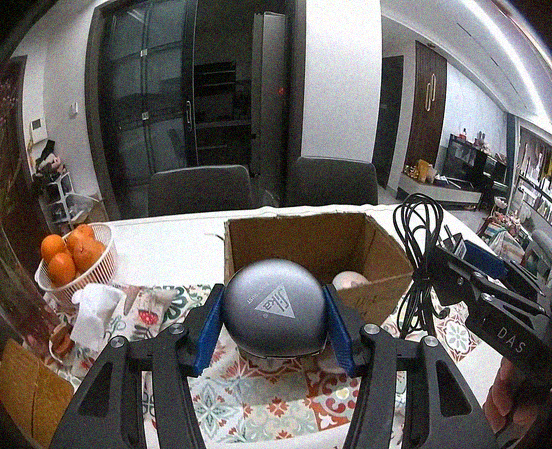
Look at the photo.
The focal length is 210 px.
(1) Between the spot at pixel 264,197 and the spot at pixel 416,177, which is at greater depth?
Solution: spot at pixel 416,177
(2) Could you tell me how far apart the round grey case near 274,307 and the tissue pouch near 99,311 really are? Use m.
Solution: 0.279
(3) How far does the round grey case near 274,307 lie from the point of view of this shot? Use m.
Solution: 0.092
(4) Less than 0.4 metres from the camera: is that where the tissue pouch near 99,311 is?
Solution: Yep
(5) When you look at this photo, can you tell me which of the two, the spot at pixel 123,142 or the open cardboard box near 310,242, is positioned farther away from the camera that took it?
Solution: spot at pixel 123,142
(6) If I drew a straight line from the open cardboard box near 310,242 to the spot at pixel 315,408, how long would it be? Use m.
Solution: 0.259
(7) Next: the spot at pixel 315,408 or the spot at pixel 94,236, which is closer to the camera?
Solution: spot at pixel 315,408
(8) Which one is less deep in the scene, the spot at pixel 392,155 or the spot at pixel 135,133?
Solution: spot at pixel 135,133
